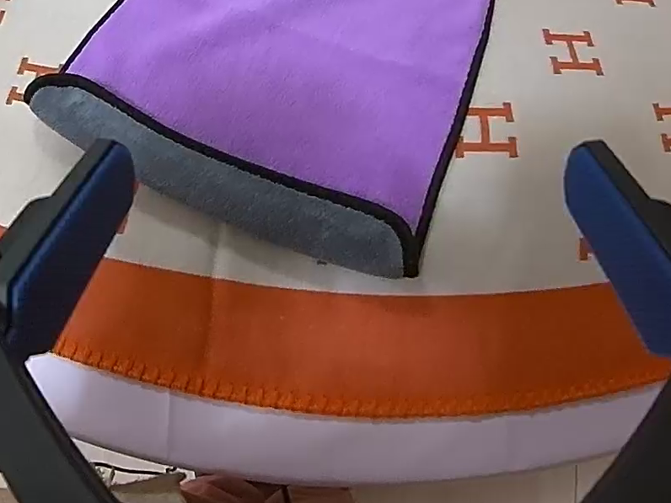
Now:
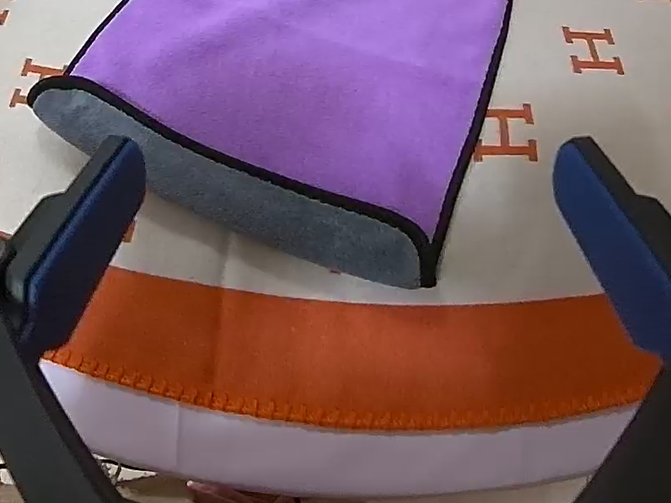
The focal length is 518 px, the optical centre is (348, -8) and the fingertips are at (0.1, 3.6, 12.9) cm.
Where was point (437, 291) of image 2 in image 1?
[420, 281]
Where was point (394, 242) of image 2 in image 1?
[379, 233]
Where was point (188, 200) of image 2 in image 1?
[180, 193]
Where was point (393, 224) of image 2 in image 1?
[378, 216]
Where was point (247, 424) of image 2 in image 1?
[236, 411]
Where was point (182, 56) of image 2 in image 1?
[176, 53]
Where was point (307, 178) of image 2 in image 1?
[296, 172]
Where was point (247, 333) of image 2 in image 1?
[237, 322]
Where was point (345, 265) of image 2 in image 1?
[331, 256]
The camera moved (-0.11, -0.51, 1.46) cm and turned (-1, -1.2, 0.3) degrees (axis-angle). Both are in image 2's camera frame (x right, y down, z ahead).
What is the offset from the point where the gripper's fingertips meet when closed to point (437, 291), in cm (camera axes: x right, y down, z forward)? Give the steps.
Match in image 1: (420, 281)
Lens distortion: too large to triangulate
Estimated depth ≈ 27.1 cm
Right of the camera ≈ 5.3 cm
Down from the camera ≈ 18.0 cm
Offset = (right, down, depth) - fingertips = (5.3, 18.0, 27.1) - (0.1, 3.6, 12.9) = (5.2, 14.4, 14.2) cm
Would the fingertips close on that exact spot? no
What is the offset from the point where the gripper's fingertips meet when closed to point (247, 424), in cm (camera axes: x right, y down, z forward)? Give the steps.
Match in image 1: (236, 411)
Lens distortion: too large to triangulate
Estimated depth ≈ 21.4 cm
Right of the camera ≈ -5.8 cm
Down from the camera ≈ 24.7 cm
Offset = (right, down, depth) - fingertips = (-5.8, 24.7, 21.4) - (0.1, 3.6, 12.9) = (-5.9, 21.1, 8.5) cm
Would the fingertips close on that exact spot? no
